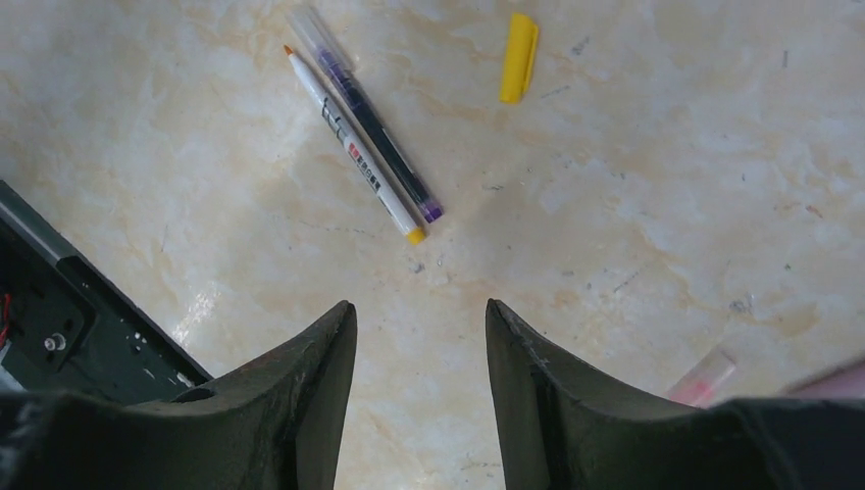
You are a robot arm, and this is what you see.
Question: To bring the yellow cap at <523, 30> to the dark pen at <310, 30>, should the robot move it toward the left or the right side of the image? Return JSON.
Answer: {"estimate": "left"}

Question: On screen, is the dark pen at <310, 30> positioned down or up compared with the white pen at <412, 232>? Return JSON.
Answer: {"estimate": "up"}

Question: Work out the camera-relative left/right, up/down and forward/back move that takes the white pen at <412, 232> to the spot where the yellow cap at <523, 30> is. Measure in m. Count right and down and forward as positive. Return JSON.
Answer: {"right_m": 0.056, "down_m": -0.098, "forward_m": -0.032}

